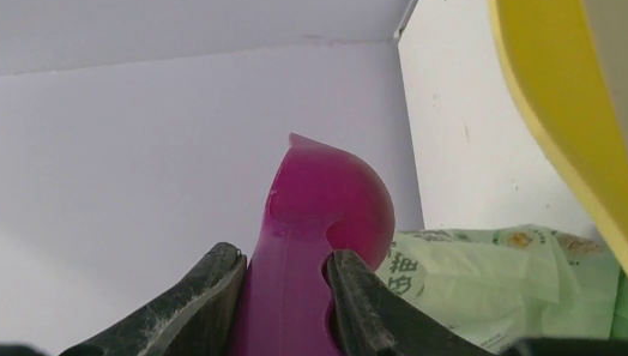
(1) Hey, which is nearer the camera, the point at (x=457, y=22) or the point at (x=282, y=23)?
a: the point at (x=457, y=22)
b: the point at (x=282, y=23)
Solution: a
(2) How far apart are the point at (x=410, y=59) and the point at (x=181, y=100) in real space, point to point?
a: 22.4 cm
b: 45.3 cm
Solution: b
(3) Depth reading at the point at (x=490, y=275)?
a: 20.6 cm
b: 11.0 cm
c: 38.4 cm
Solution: c
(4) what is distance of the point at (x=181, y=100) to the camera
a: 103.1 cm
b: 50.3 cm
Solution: a
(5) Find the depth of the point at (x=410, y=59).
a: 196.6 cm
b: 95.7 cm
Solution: b
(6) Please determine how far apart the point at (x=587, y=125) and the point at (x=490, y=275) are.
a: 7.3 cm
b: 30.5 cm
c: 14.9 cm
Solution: c
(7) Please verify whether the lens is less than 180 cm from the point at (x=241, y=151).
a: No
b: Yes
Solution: b
